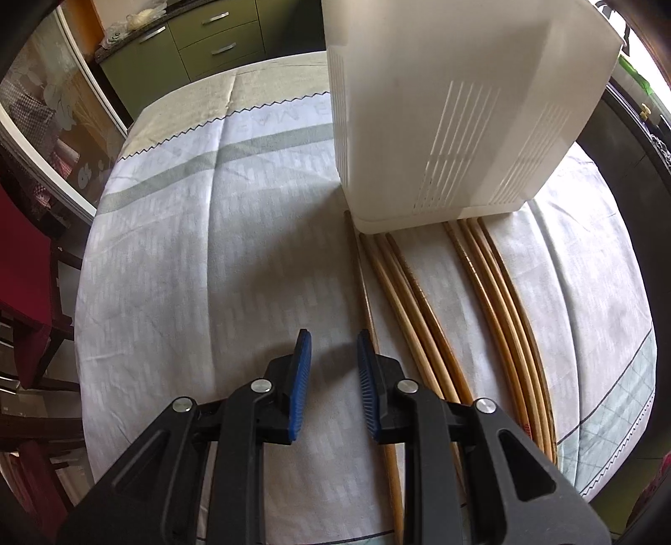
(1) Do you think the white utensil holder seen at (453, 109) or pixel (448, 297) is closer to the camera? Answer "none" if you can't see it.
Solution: the white utensil holder seen at (453, 109)
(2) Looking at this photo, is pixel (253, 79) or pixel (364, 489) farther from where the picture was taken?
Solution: pixel (253, 79)
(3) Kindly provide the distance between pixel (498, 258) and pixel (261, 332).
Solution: 0.153 meters
